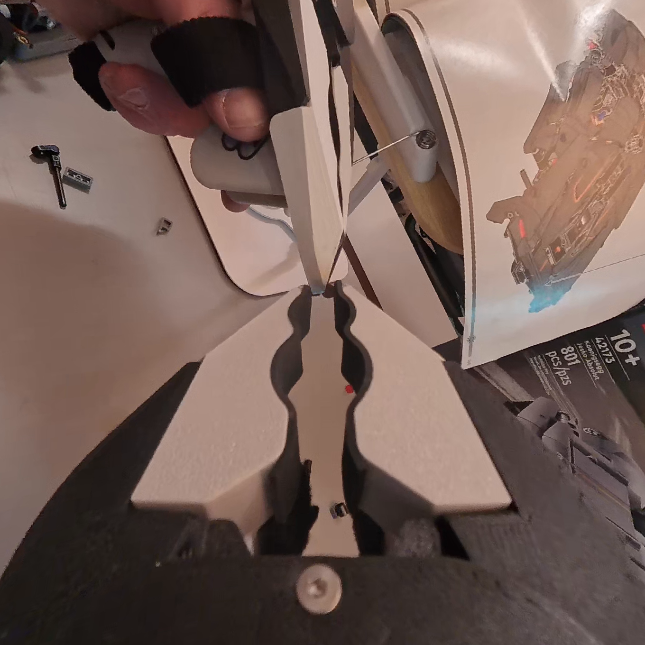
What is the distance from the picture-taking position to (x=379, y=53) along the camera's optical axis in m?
0.223

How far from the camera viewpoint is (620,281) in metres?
0.257

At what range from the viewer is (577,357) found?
331mm

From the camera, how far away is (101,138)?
28.2 centimetres

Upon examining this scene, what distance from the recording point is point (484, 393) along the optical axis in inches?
3.37

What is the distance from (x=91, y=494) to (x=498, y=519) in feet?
0.222

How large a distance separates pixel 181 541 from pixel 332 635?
0.026 meters

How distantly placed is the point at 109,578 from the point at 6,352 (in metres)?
0.195

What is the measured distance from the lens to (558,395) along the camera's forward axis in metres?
0.345

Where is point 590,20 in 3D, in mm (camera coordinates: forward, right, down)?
(217, 152, -170)

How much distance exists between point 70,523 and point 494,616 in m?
0.062

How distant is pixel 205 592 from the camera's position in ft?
0.160

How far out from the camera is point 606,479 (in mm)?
332

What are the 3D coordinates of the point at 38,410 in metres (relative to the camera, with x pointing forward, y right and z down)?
(0.196, -0.145, 0.046)

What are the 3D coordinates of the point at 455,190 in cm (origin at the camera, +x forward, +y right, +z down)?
(23.1, 8.1, -7.9)

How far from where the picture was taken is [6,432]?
0.604ft
